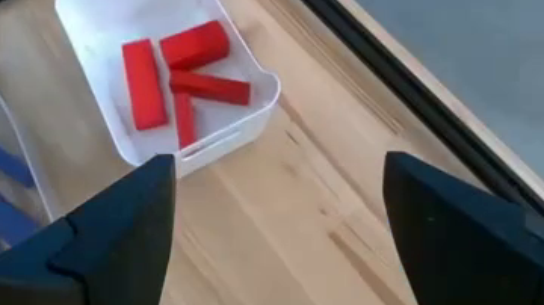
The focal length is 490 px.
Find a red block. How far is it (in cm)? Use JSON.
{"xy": [197, 47], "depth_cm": 47.0}
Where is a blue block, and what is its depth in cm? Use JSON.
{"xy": [6, 162], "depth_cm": 43.1}
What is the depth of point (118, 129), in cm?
39.8
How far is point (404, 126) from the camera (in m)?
0.467
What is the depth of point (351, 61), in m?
0.499
